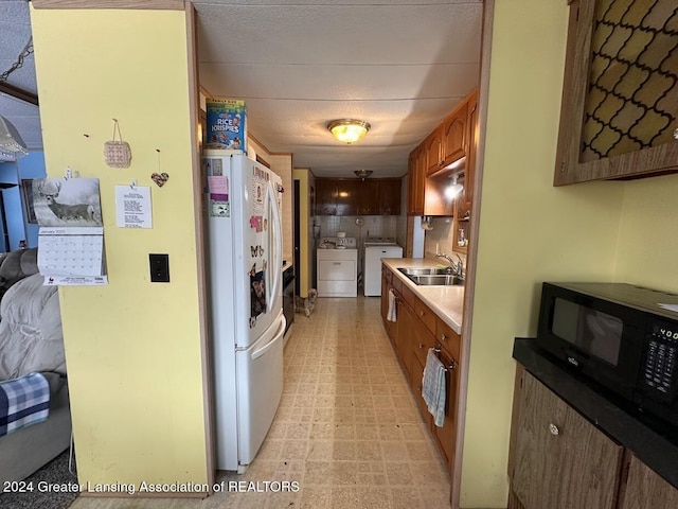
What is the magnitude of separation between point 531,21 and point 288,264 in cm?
253

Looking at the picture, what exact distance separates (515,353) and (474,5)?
142 centimetres

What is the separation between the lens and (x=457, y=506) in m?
1.32

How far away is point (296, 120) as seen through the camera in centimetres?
228

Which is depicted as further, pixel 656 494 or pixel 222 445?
pixel 222 445

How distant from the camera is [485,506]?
4.32 feet

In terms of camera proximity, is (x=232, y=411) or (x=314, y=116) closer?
(x=232, y=411)

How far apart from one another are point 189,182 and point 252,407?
3.81 ft

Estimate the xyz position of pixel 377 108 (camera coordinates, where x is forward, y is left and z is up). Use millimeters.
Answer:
(2027, -279, 1052)

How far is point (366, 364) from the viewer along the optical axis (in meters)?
2.63

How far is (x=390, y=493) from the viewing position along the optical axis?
4.56 feet

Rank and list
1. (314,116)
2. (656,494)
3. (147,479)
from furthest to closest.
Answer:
(314,116) > (147,479) > (656,494)

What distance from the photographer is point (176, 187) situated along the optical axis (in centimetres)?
121

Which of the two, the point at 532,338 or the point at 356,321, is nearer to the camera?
the point at 532,338

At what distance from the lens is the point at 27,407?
4.36 feet

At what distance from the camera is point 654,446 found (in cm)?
68

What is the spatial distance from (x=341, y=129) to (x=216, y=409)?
2.08m

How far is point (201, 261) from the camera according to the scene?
4.08ft

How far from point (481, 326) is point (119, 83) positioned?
1.84 m

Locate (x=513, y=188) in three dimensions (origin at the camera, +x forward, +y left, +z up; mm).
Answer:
(1178, -731, 278)

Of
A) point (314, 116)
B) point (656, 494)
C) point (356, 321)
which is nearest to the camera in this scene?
point (656, 494)

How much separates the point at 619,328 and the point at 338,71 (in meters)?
1.65

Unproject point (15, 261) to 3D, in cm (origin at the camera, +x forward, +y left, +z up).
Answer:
(311, 358, -8)
